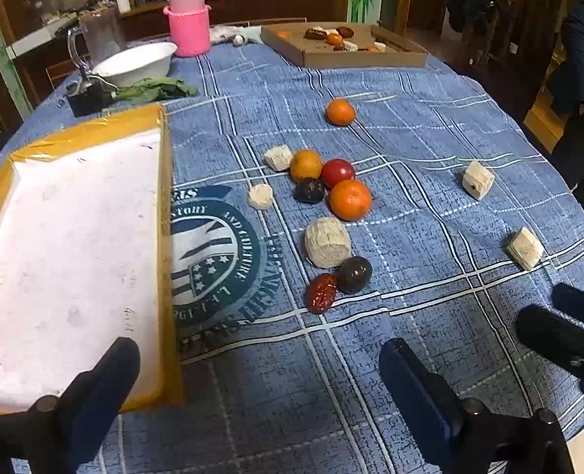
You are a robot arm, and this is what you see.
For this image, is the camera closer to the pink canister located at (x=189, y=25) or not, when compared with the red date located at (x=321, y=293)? No.
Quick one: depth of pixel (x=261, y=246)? Around 9.3 in.
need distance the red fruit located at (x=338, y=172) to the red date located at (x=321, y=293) Around 4.6 in.
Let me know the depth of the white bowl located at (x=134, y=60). Around 16.8 in.
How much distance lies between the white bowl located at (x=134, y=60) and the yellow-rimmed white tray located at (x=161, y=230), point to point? Around 17.1 in.
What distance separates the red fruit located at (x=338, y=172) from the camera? Around 10.3 in.
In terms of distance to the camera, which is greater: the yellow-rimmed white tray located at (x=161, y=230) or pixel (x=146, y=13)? Pixel (x=146, y=13).
